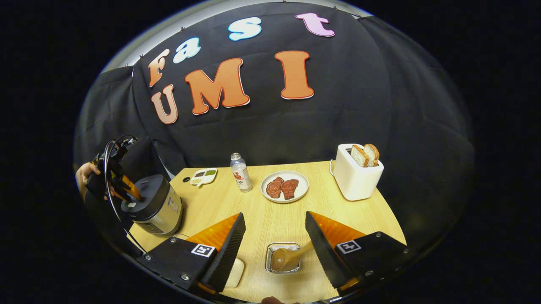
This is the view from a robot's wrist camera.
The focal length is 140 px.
range the small bottle at (241, 172) to the white toaster at (356, 175) (millimetres): 417
farther-by the small bottle at (241, 172) vs the white toaster at (356, 175) (millimetres): 162
dist pixel (339, 132) to the wooden table at (271, 210) (millimetres): 543
pixel (174, 113) observed depth (millimetres): 673
pixel (270, 151) rearward offset from pixel (264, 228) (millimetres): 382
real distance pixel (270, 151) to pixel (371, 124) (millimetres): 609
